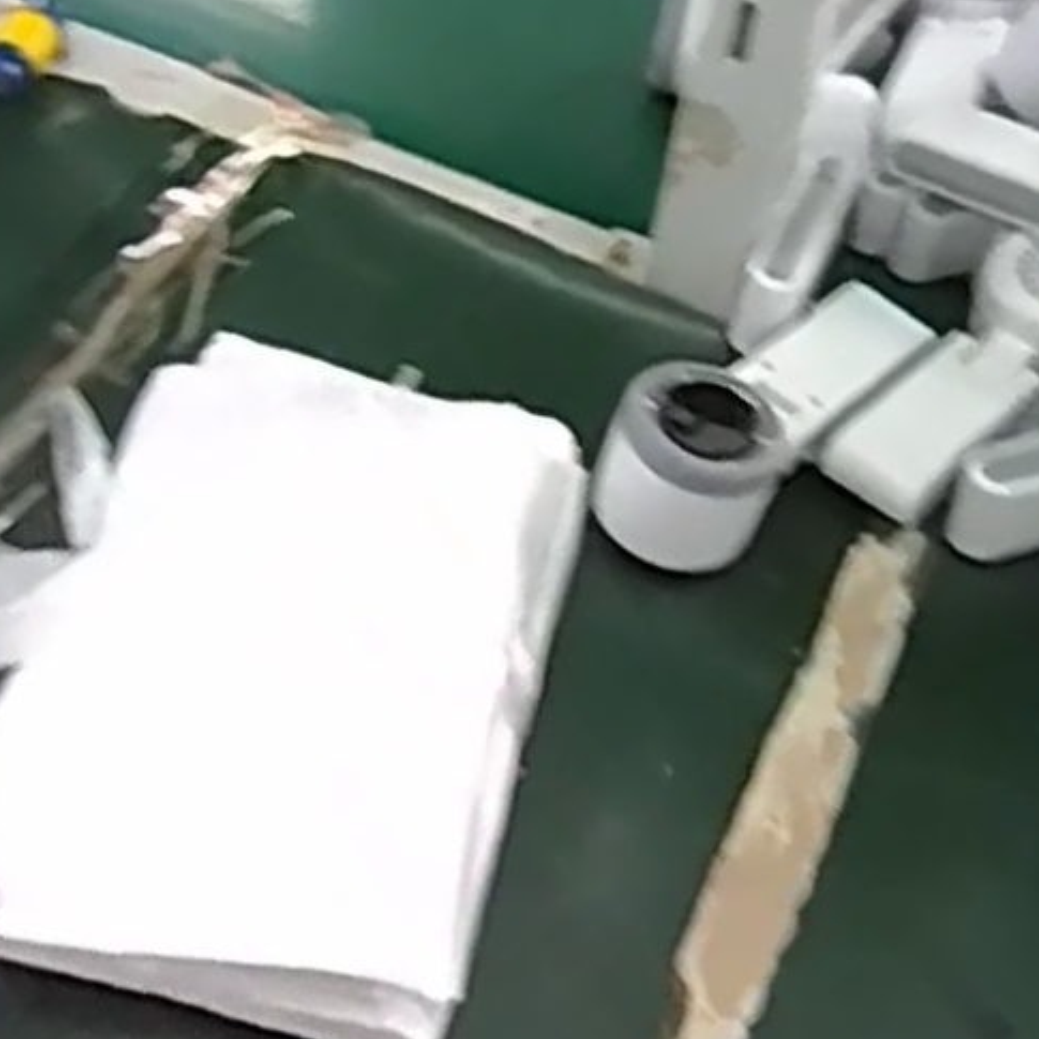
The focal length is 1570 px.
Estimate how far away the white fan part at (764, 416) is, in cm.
59.5
